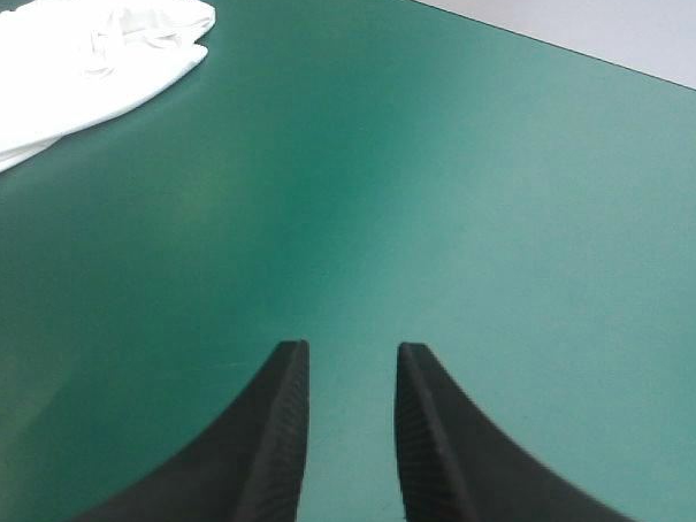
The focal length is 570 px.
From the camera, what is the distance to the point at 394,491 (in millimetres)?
383

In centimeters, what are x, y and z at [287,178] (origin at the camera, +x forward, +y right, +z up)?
(50.8, -5.5, 7.4)

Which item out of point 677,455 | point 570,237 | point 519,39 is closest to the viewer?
point 677,455

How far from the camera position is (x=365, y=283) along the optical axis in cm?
45.7

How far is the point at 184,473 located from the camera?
0.073m

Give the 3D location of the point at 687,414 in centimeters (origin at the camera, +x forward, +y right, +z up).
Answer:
(40.9, 23.8, -10.8)

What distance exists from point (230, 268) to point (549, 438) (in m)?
0.268

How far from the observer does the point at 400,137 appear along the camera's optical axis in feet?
1.750

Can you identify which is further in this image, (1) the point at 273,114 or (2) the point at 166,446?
(1) the point at 273,114

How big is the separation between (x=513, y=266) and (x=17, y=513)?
1.285 feet

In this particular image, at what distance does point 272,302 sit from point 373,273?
0.085 meters

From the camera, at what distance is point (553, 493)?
0.230 feet

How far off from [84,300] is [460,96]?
0.389m

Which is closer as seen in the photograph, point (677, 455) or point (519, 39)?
point (677, 455)

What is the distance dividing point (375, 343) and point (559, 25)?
0.403 m

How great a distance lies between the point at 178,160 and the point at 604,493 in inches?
16.77

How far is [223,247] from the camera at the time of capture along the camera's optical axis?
47.2cm

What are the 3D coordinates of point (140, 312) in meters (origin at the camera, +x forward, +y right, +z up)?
(0.444, -0.160, -0.039)

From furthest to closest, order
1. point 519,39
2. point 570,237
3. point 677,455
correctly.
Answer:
1. point 519,39
2. point 570,237
3. point 677,455

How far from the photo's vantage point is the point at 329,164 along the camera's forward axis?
51.6 centimetres

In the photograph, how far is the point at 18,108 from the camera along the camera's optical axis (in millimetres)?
536

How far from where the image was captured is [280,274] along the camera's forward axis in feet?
1.512

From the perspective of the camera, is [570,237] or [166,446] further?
[570,237]
